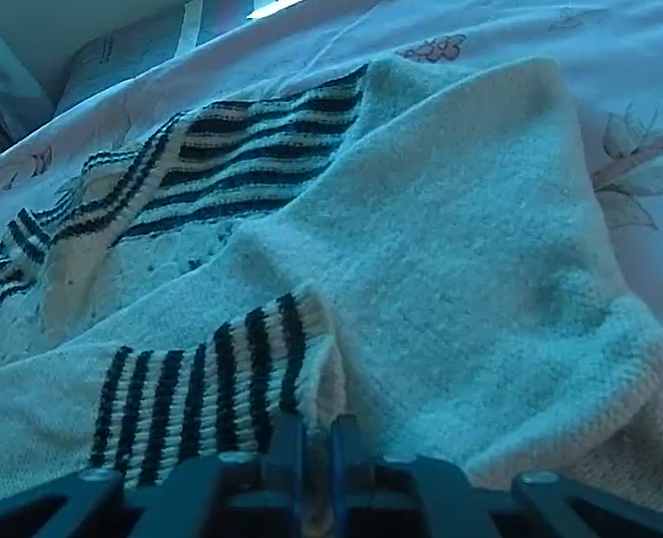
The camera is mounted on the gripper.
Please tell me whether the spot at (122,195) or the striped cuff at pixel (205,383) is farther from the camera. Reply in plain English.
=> Probably the spot at (122,195).
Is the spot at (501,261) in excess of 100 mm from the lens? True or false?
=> true
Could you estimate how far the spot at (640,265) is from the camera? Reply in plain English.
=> I'd estimate 182 mm.
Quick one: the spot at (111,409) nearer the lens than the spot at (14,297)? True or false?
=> true
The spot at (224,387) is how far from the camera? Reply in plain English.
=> Close to 197 mm.
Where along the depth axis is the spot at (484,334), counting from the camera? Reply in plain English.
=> That's 176 mm.
